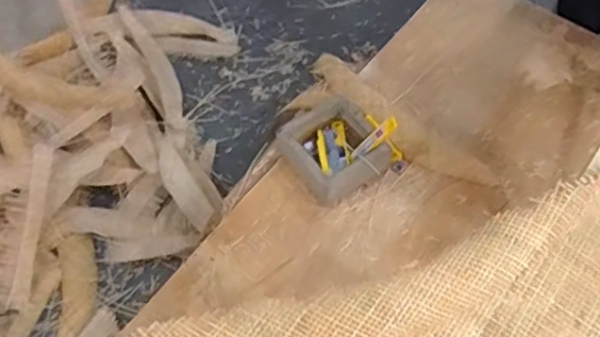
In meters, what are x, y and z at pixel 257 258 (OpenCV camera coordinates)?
(-0.081, 0.169, 1.143)

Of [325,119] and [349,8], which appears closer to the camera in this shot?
[325,119]

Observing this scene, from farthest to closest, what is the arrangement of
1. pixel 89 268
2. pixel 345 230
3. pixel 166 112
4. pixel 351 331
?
pixel 166 112 > pixel 89 268 > pixel 345 230 > pixel 351 331

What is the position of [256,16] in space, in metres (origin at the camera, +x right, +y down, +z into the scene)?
(-0.145, -0.503, 2.041)

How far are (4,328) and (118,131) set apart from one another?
551 millimetres

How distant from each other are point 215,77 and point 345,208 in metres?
0.87

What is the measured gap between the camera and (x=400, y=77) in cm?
135.6

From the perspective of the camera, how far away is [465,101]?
1332mm

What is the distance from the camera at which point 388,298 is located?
0.58 meters

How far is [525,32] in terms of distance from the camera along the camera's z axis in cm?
142.8

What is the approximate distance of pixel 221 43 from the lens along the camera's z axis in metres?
1.97

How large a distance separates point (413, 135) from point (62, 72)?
1.13 metres

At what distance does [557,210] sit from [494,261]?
0.267ft

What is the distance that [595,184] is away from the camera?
0.61 meters

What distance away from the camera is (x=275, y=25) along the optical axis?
2.02 m

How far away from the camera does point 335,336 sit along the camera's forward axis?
1.881 feet

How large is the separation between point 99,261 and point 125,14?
843 millimetres

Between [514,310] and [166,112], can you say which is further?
[166,112]

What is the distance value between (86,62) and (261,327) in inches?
60.03

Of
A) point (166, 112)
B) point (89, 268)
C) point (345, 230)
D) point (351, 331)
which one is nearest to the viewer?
point (351, 331)

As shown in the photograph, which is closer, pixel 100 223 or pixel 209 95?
pixel 100 223

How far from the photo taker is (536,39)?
142.0 centimetres

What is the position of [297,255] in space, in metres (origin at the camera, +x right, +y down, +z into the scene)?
(-0.004, 0.164, 1.143)
